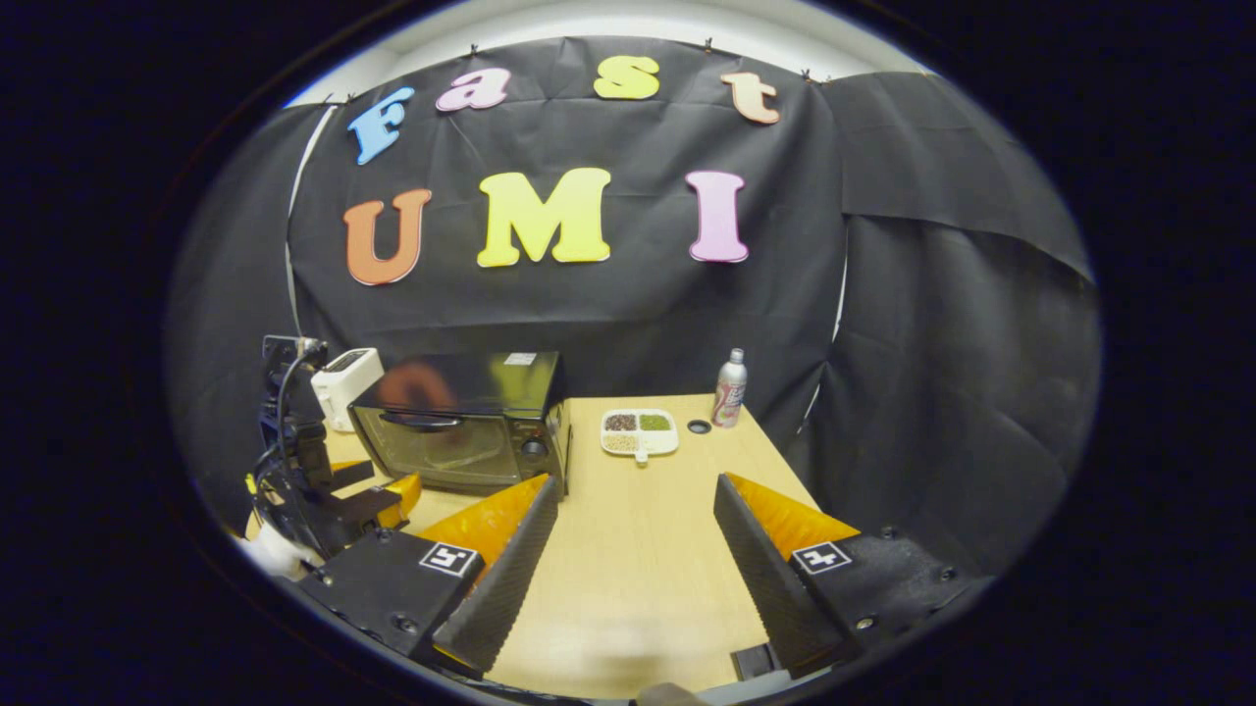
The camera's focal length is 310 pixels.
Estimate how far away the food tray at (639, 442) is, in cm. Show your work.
Physical span ≈ 15.6 cm
Edge pixels: (601, 436), (677, 436)
Apparent span = 677 − 601 = 76 px
Depth = focal length × physical span / apparent span = 310 × 15.6 / 76 = 63.6 cm
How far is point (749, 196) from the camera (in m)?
0.69
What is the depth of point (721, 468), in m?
0.53
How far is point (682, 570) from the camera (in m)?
0.32
